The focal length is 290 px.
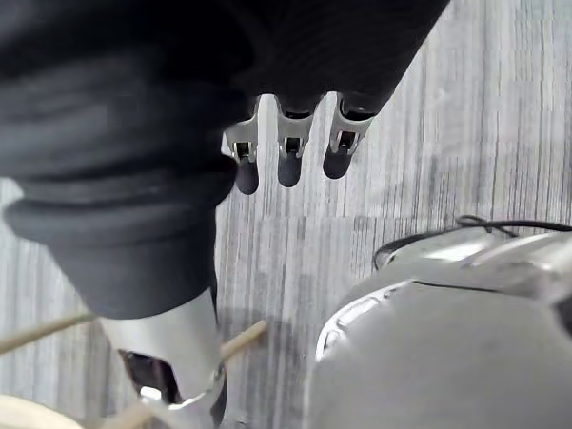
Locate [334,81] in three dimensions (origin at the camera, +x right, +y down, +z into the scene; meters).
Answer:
(0.013, -0.034, 0.077)

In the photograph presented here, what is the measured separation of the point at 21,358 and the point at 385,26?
1.244 metres

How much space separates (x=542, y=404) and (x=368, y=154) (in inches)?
20.36

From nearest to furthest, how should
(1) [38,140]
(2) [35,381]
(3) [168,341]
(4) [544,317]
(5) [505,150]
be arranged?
1. (1) [38,140]
2. (3) [168,341]
3. (4) [544,317]
4. (5) [505,150]
5. (2) [35,381]

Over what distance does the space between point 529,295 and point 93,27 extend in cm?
14.0

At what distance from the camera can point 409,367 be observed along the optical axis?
0.101 metres

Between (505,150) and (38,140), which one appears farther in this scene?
(505,150)

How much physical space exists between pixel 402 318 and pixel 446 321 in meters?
0.017

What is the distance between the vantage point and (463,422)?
108 millimetres

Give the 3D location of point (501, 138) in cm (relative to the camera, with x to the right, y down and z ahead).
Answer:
(36.2, -12.8, 49.6)

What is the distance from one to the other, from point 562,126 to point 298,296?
20.95 inches

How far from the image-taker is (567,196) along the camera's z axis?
1.496 ft

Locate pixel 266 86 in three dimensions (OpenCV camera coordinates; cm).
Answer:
(-0.5, -3.0, 6.9)

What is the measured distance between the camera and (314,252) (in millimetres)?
574

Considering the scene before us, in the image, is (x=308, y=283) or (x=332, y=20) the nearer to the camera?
(x=332, y=20)

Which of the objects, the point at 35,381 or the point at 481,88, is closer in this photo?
the point at 481,88

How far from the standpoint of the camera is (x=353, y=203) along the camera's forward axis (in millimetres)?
559

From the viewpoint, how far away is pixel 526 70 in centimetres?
49.4

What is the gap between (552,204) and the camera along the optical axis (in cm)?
46.2

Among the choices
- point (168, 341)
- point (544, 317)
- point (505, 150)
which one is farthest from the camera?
point (505, 150)

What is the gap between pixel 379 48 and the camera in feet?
0.223

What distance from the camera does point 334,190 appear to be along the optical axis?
57.4cm

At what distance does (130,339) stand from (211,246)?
2.6 cm
